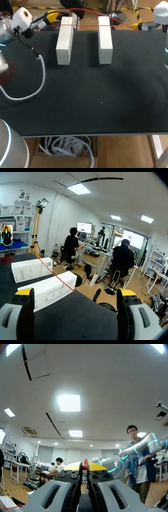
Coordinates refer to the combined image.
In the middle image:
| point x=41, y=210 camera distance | 5 feet |
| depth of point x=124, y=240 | 4 feet |
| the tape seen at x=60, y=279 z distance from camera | 1 foot |
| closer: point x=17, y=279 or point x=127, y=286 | Point x=17, y=279 |
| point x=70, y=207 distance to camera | 9 feet |
